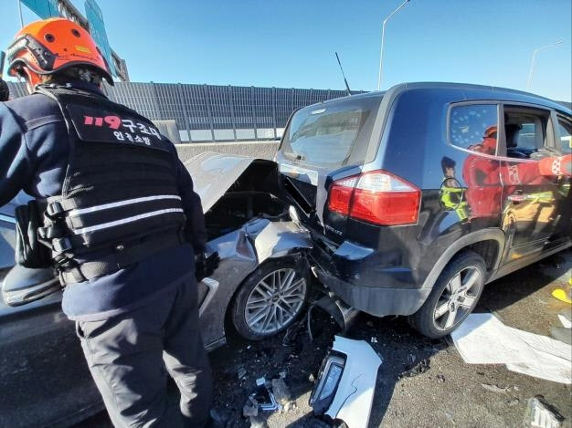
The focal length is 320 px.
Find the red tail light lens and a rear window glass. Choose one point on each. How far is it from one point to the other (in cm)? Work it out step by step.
Red tail light lens: pixel (376, 198), depth ~ 183.0 cm
Rear window glass: pixel (331, 132), depth ~ 229.1 cm
Gap in the image plane ~ 53.9 cm
Depth gap = 229.1 - 183.0 = 46.1 cm
Straight-line distance = sqrt(gap in the image plane**2 + depth gap**2) = sqrt(53.9**2 + 46.1**2) = 70.9 cm
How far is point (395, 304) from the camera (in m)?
2.036
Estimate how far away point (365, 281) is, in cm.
199.0
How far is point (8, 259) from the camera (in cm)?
164.0
